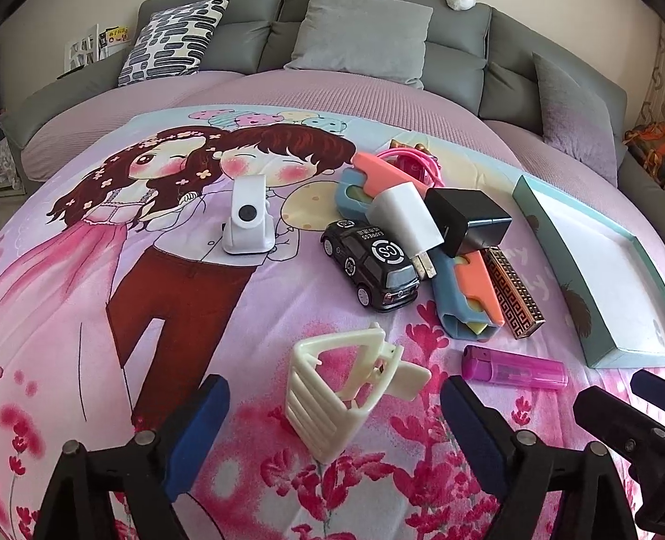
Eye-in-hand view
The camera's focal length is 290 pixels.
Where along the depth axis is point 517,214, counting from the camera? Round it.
Point 517,214 sits about 27 cm away.
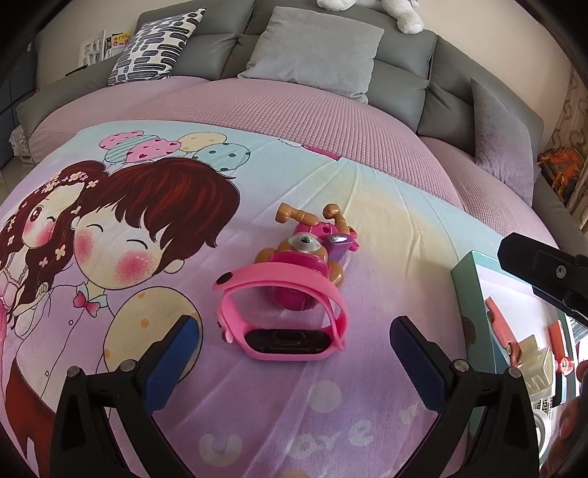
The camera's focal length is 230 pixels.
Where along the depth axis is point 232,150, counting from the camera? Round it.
Point 232,150 sits about 21 cm away.
